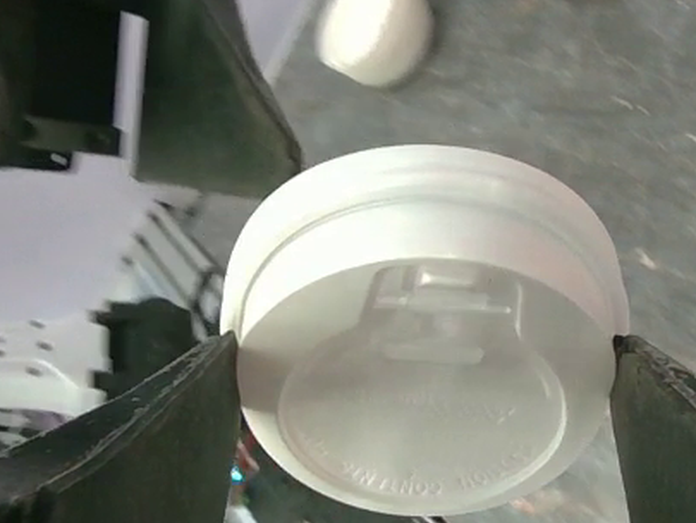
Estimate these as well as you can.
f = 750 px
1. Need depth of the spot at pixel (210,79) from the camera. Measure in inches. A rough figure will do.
8
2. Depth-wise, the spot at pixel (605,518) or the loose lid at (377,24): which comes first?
spot at pixel (605,518)
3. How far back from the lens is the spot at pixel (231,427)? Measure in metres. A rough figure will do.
0.14
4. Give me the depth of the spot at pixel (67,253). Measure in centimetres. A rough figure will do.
84
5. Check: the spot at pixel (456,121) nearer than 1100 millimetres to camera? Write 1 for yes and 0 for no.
1
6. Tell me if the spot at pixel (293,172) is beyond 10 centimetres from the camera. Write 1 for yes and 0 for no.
1
